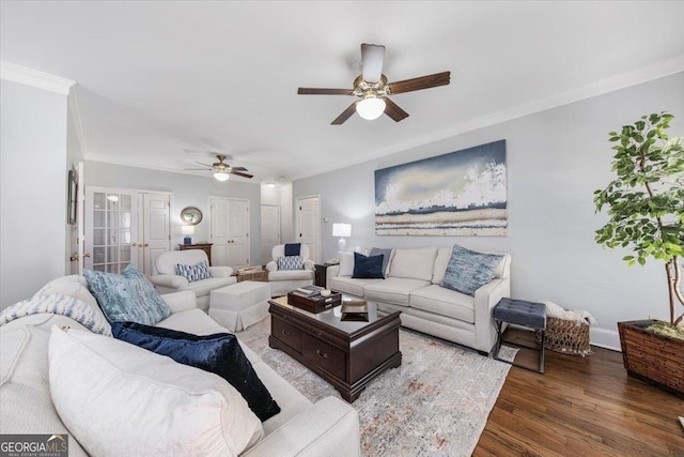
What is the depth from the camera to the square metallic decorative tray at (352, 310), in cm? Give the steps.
Edge pixels: (340, 309), (367, 309)
True size across the line of sight ≈ 23.7 cm
Size in pixels = 367 - 340 = 27 px
Focal length ≈ 250 px
Depth = focal length * true size / size in pixels = 250 * 23.7 / 27 = 219.4 cm
